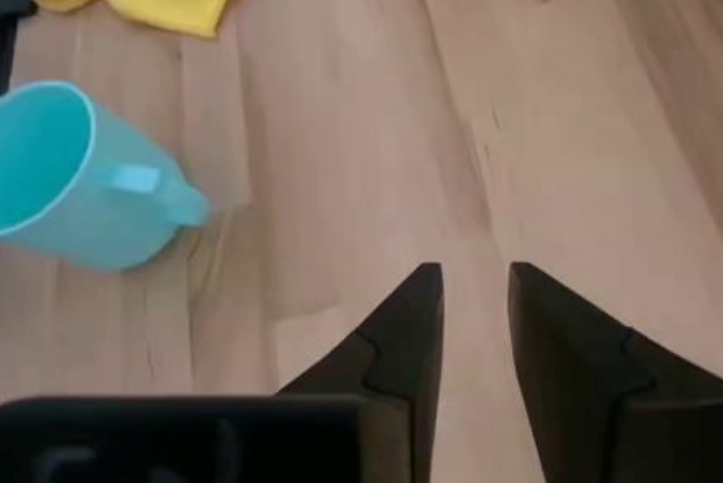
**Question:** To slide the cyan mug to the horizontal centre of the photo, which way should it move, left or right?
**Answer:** right

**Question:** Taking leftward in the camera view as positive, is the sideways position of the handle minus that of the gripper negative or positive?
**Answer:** positive

